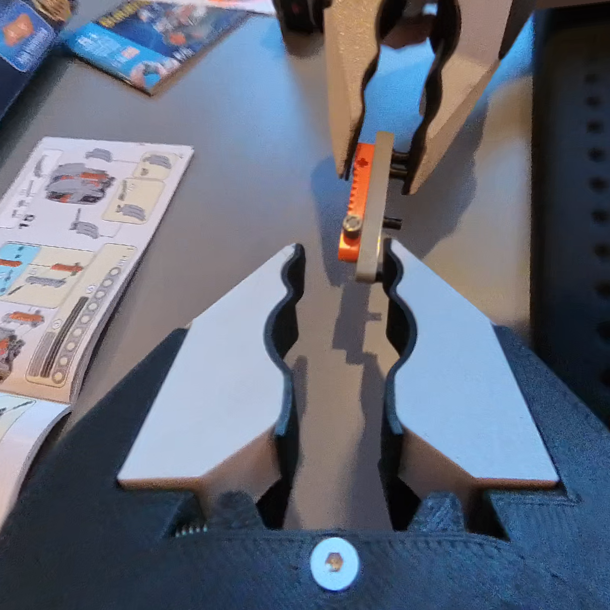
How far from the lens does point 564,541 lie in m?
0.054

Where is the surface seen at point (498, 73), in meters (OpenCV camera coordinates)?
(0.143, -0.170, 0.273)

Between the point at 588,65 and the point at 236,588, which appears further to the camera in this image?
the point at 588,65

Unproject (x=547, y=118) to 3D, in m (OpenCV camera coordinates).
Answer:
(0.152, -0.117, 0.230)

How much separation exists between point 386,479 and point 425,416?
127mm

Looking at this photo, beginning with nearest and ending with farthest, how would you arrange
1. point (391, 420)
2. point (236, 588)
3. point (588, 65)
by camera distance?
point (236, 588) → point (391, 420) → point (588, 65)

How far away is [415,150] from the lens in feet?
0.539

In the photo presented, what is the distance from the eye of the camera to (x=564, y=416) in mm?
70

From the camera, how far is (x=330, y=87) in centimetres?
16.2

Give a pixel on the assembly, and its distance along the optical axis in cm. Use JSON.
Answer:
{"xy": [370, 213], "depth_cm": 16.1}

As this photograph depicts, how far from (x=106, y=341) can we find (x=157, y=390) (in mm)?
183

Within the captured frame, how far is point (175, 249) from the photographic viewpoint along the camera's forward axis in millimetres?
263

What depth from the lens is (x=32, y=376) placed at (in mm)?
237

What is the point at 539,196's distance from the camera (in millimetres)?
218

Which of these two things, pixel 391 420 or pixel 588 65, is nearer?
pixel 391 420

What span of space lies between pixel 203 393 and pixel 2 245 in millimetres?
278

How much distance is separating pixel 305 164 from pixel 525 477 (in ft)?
0.808

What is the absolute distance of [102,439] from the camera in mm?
75
